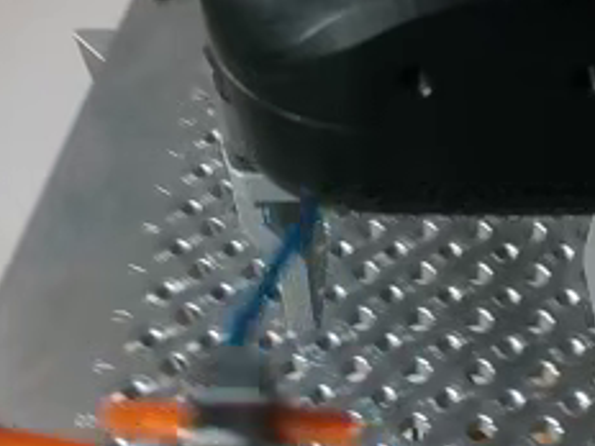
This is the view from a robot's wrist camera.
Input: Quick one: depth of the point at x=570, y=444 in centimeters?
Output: around 22.1 centimeters
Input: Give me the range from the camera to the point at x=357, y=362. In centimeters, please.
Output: around 25.2 centimeters
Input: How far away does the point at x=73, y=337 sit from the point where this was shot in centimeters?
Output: around 27.7 centimeters
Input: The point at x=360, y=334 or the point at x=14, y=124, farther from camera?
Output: the point at x=14, y=124
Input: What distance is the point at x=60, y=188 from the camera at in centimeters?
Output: around 32.7 centimeters
